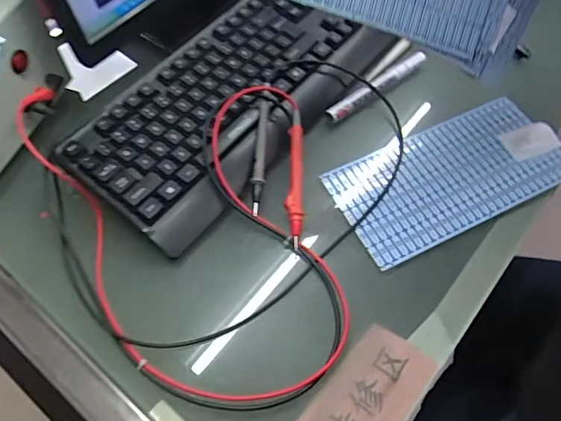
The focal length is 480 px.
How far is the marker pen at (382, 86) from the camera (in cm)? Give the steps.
Edge pixels: (329, 118), (425, 55)
True size across the view ≈ 12.7 cm
Size in the image = √((425 − 329)² + (118 − 55)²) = 115 px
Depth = focal length × true size ÷ size in the image = 480 × 12.7 ÷ 115 = 53.0 cm
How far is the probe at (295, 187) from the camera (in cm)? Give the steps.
Edge pixels: (293, 109), (295, 249)
True size across the view ≈ 13.2 cm
Size in the image = √((295 − 293)² + (249 − 109)²) = 140 px
Depth = focal length × true size ÷ size in the image = 480 × 13.2 ÷ 140 = 45.3 cm
